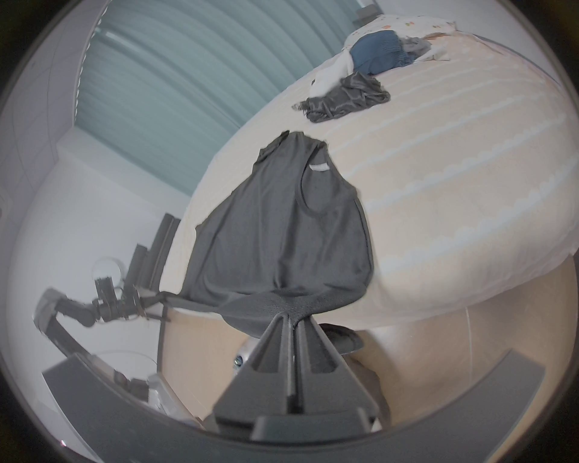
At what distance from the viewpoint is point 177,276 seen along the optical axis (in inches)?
23.81

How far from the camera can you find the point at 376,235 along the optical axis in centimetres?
16.6

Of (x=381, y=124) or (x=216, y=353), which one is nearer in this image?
(x=381, y=124)

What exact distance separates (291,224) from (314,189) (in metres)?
0.072

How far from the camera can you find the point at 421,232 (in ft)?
0.438

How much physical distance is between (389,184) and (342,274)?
131 millimetres

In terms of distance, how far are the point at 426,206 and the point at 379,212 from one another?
2.18 inches

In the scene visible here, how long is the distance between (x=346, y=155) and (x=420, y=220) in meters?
0.171

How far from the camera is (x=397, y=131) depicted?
0.197m

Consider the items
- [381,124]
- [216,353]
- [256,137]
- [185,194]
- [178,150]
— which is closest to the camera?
[381,124]

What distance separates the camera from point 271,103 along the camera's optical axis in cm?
94.2

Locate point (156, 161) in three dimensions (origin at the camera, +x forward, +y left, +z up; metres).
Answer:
(1.736, 1.954, 1.025)

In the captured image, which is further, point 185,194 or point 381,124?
point 185,194

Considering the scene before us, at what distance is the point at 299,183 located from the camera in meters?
0.289

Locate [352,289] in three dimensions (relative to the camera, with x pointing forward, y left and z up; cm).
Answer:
(14.8, -6.5, -5.9)

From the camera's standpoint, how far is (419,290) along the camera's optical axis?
0.123 m

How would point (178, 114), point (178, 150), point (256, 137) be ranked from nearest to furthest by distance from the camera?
1. point (256, 137)
2. point (178, 114)
3. point (178, 150)

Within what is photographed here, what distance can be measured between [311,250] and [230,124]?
188.8 cm

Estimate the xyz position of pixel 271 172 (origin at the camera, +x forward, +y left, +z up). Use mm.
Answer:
(385, 45, 151)

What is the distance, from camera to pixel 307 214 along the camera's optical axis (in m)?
0.246

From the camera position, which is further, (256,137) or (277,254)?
(256,137)

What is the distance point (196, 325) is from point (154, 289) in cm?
117.8

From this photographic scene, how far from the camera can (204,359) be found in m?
0.944
